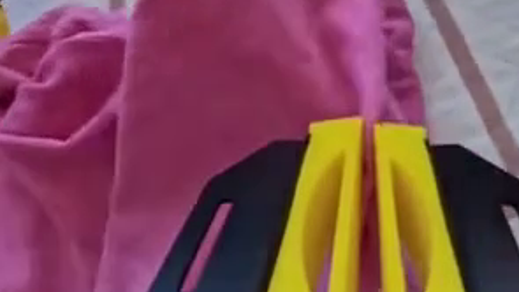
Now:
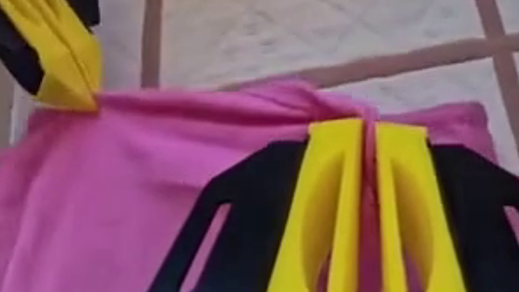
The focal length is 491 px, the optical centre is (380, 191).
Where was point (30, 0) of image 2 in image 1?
moved
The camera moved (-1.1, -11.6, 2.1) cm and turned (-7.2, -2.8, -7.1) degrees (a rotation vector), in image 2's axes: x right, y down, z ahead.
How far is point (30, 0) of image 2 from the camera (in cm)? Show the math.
Match in image 1: it moved, so can't triangulate
Estimated depth ≈ 19.1 cm
